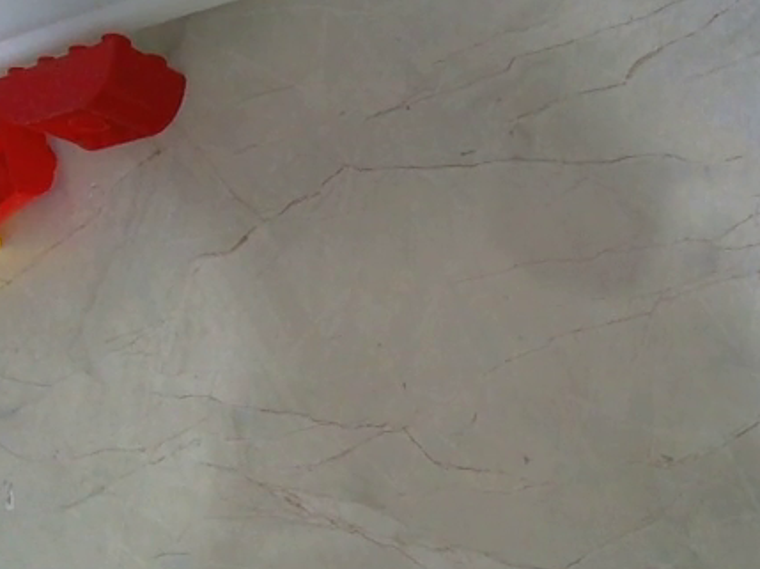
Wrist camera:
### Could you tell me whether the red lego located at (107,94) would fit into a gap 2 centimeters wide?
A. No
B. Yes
A

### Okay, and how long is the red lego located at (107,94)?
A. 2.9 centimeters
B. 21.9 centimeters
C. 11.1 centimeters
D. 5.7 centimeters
D

